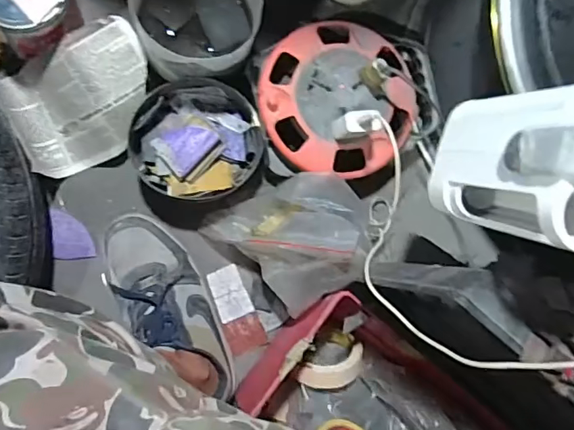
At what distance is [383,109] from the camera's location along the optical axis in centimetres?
63.9

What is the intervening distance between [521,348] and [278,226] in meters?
0.33

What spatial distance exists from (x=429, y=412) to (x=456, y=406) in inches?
1.52

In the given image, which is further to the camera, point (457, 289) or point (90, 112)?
point (90, 112)

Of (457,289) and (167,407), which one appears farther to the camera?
(457,289)

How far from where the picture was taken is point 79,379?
0.29 metres

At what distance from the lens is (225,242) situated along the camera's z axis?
0.68m

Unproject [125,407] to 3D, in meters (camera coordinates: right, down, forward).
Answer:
(-0.099, 0.116, 0.302)

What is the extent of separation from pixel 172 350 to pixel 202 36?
1.287 ft

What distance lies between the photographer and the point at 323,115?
24.63 inches

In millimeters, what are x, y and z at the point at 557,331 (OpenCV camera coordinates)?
(215, 92, 412)

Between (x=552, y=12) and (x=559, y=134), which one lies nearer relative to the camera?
(x=559, y=134)

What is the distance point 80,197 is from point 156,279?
16.0 centimetres

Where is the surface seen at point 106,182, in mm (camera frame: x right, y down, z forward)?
(-246, -45, 662)

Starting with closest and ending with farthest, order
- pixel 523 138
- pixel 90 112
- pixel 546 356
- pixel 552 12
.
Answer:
pixel 523 138 → pixel 546 356 → pixel 552 12 → pixel 90 112

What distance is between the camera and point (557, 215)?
27.3cm

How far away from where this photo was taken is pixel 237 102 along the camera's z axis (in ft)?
2.05

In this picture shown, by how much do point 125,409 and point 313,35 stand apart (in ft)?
1.62

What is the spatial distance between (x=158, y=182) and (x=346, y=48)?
296mm

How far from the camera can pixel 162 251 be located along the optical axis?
62.2cm

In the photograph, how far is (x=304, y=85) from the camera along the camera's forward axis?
0.62 meters

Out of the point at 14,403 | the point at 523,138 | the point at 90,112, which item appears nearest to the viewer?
the point at 14,403

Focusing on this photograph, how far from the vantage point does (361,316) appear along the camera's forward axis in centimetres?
56.7
